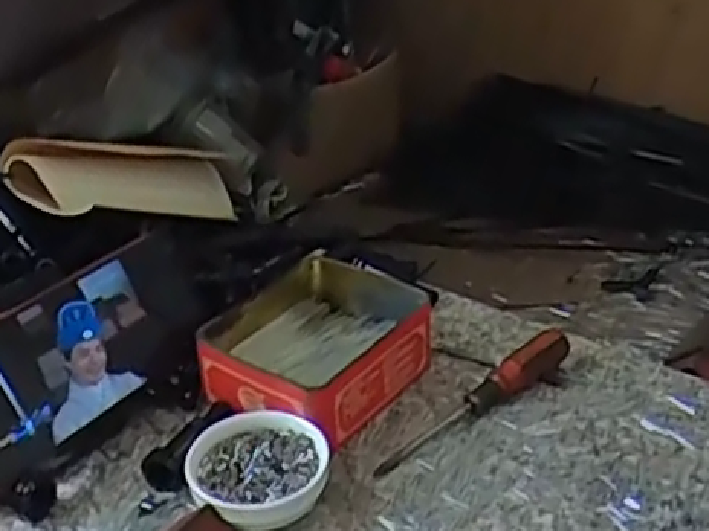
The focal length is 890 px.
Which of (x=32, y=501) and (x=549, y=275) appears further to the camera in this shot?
(x=549, y=275)

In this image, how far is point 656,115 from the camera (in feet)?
2.686

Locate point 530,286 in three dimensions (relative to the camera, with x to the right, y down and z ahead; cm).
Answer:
(14.5, 1.7, 73.4)

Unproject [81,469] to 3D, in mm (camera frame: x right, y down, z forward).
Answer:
(-155, 116, 507)

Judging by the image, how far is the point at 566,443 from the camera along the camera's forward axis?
50.7cm

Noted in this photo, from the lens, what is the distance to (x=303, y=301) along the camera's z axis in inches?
24.79

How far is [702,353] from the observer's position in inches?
22.67

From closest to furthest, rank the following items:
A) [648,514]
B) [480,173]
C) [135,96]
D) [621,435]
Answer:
1. [648,514]
2. [621,435]
3. [135,96]
4. [480,173]

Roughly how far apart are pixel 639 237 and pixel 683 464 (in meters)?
0.315

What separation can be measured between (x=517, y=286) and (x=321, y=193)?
0.227 meters

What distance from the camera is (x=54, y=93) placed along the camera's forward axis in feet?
2.254

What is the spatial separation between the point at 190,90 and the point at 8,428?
0.433 meters

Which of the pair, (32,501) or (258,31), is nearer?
(32,501)

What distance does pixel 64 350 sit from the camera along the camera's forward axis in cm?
49.7

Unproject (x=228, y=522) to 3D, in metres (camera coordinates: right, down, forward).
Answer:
(-0.062, 0.127, 0.442)

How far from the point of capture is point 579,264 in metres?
0.719

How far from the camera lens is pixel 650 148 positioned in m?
0.776

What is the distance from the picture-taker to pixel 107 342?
51.5 centimetres

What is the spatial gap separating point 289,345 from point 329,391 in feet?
0.344

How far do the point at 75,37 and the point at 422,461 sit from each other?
0.363 metres

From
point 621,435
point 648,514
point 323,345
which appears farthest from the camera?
point 323,345

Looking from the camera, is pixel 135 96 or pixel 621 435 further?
pixel 135 96

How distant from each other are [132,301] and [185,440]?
95mm
